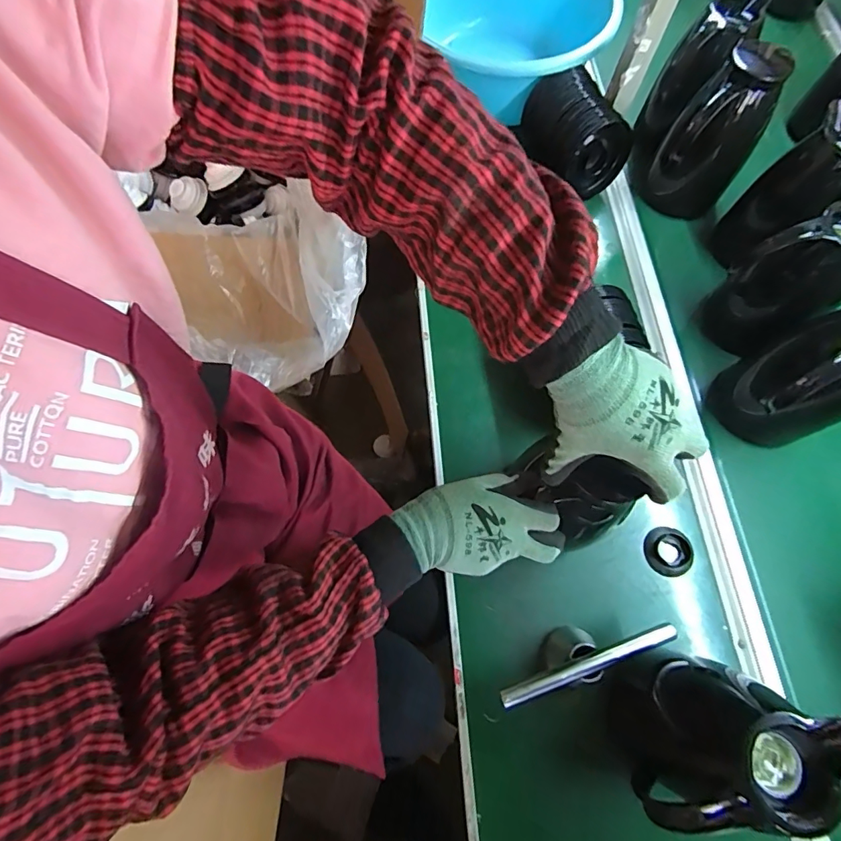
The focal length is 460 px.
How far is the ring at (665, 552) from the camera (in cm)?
58.7
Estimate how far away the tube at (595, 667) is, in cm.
49.0
